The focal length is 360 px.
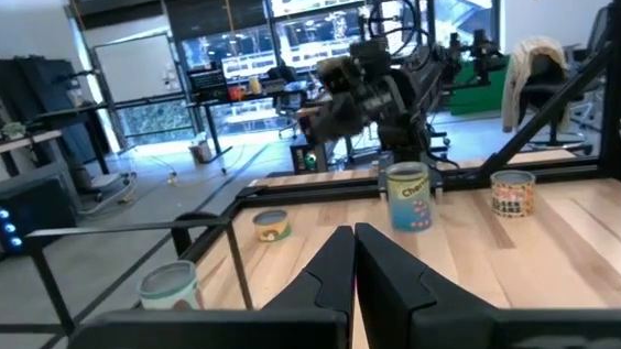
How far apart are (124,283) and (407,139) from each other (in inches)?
83.36

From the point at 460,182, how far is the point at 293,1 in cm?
402.2

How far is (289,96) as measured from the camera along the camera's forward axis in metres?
3.784

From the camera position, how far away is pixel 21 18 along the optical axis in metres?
4.075

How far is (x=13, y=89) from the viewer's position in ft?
12.263

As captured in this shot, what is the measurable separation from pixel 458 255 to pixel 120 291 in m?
2.155

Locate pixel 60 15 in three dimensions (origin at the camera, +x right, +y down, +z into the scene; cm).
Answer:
(-311.8, -197.4, 448.0)

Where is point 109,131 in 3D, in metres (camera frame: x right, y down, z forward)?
(-2.639, -0.564, 4.721)

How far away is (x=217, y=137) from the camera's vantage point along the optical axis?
4.510m

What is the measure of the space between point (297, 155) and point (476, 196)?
2.109m

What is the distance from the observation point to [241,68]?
14.495ft

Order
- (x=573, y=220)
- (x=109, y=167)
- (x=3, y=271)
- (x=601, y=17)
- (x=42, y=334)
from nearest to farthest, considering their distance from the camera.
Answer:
(x=573, y=220) → (x=42, y=334) → (x=3, y=271) → (x=601, y=17) → (x=109, y=167)

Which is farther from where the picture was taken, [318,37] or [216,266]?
[318,37]

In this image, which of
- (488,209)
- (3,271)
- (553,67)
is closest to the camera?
(488,209)

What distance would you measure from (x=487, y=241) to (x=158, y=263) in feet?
7.398

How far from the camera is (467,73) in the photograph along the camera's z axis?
222.3cm

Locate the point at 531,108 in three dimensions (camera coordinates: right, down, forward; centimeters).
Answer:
(187.9, -56.2, 297.5)

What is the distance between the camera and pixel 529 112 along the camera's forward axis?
3.039m

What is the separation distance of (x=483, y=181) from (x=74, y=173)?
13.015 feet

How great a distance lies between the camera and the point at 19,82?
3.791 meters

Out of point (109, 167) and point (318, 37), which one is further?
point (109, 167)

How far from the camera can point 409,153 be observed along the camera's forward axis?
0.701m

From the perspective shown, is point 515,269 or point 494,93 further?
point 494,93
